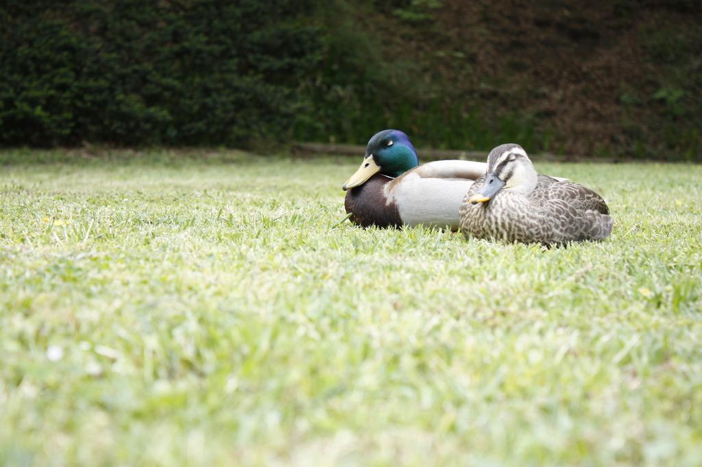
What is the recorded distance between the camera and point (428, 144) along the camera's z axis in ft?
41.8

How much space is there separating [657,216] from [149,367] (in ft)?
13.7

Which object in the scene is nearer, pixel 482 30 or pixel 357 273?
pixel 357 273

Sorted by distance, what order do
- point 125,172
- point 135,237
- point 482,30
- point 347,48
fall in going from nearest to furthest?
point 135,237, point 125,172, point 347,48, point 482,30

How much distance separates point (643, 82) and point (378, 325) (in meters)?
15.5

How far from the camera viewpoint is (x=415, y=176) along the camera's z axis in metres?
3.86

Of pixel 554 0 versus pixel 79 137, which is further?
pixel 554 0

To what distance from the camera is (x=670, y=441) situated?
140cm

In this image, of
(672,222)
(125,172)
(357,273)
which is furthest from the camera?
(125,172)

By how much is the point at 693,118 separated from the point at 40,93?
13461 millimetres

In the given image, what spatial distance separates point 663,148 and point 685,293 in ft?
40.7

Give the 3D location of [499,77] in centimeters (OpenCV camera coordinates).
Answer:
(371, -390, 1516)

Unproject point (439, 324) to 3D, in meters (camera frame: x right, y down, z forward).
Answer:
(0.30, 0.31, 2.06)

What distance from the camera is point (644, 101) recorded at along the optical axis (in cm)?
1462

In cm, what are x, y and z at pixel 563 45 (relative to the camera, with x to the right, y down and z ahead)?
(568, -503, 1619)

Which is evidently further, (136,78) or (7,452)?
(136,78)

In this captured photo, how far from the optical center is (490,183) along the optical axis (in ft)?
10.8

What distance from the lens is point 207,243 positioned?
3.13 m

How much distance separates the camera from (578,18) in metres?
16.8

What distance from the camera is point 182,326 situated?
1.92 metres

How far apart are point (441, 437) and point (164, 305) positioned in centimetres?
113

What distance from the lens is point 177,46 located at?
33.1 feet

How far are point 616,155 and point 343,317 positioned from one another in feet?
41.6
